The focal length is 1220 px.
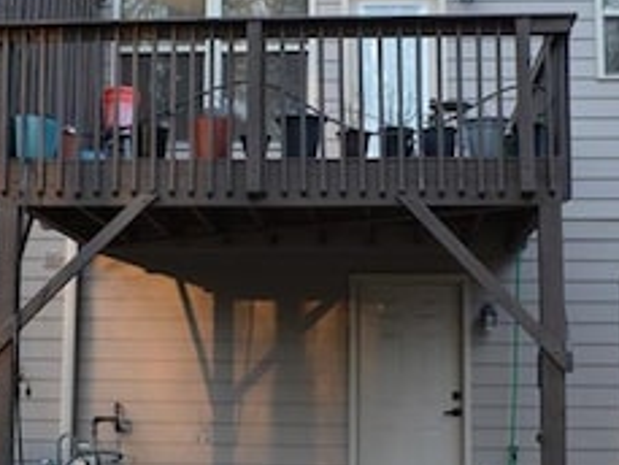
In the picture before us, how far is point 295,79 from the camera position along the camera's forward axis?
24.4ft

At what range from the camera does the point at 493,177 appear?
6709 mm

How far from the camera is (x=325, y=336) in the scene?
8.74 m

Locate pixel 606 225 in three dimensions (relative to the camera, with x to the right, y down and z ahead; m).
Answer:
(2.08, -0.05, 8.81)

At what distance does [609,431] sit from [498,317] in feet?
3.53

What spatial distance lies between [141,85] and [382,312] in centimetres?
263

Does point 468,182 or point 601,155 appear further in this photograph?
point 601,155

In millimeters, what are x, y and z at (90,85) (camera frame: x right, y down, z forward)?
(-1271, -855, 7010)

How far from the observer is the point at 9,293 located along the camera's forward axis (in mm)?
6720

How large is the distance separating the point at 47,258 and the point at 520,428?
11.8 ft

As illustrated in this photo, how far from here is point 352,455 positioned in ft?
28.3

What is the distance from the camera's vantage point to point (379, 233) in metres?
8.49

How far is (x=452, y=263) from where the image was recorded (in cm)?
881

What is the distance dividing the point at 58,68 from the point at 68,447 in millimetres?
3010

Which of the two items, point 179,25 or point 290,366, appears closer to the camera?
point 179,25

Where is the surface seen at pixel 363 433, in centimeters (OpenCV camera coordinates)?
(37, 142, 870)

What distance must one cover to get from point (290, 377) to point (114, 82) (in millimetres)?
2702

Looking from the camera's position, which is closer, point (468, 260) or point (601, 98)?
point (468, 260)

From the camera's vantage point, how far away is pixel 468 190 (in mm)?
6713

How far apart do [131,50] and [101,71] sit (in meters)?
0.21

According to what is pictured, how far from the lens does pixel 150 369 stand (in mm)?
8713
